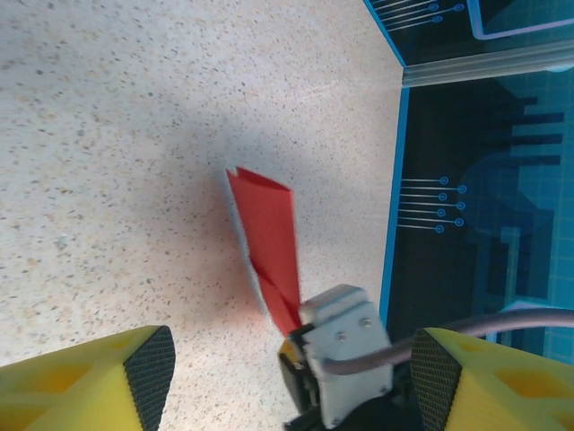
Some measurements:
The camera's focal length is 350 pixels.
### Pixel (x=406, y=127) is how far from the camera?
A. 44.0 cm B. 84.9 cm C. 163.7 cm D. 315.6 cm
B.

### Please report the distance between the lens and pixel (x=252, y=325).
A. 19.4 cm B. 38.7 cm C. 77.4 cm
B.

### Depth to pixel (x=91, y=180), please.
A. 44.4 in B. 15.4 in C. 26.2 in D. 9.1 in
D.

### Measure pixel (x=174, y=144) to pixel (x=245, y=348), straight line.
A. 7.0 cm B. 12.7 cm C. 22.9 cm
C.

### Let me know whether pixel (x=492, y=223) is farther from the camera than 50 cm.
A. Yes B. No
A.

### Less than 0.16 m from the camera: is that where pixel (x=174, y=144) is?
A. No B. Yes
A.

